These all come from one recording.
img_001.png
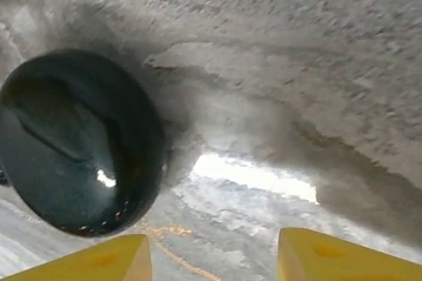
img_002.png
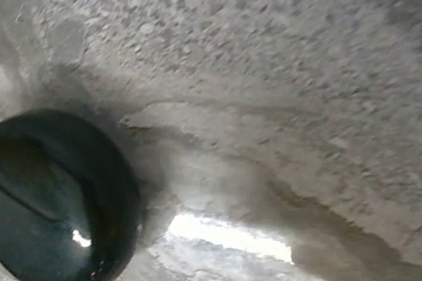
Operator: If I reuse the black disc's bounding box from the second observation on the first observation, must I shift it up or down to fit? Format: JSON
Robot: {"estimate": "up"}
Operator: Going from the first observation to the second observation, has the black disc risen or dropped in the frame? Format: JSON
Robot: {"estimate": "dropped"}
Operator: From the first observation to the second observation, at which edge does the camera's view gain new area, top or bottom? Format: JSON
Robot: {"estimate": "top"}
